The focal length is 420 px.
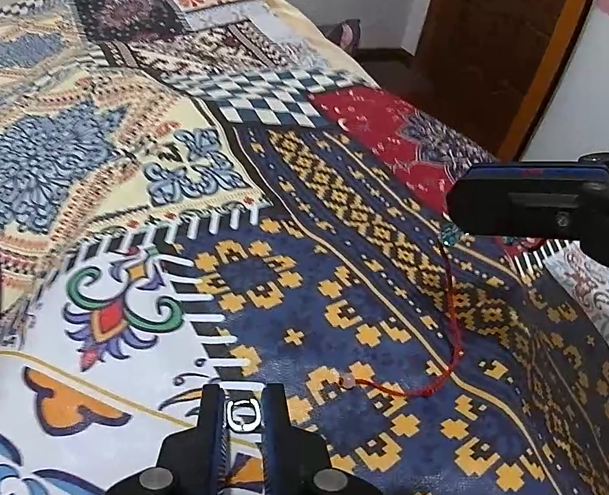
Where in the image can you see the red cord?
[454,342]

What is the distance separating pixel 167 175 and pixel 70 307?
0.280 feet

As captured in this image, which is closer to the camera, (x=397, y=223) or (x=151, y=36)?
(x=397, y=223)

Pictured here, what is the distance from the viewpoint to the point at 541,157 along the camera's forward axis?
1099mm

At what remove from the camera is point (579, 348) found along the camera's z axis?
0.584 feet

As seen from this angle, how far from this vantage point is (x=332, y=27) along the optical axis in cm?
149.7

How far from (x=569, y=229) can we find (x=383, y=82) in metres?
2.03

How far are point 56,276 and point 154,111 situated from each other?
126 millimetres

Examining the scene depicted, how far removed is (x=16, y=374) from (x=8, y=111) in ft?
0.86

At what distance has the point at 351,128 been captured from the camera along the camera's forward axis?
0.980 feet

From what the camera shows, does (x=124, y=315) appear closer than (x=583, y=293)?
Yes

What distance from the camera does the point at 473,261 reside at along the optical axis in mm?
200

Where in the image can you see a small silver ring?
[242,414]

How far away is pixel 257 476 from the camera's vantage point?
109 millimetres

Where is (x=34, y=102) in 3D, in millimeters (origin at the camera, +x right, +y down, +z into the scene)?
(-217, -128, 284)

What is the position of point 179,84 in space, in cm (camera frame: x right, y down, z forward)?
(-9.7, -13.4, 31.4)

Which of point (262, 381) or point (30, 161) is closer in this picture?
point (262, 381)

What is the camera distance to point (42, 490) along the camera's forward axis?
0.09m

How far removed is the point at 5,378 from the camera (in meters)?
0.12
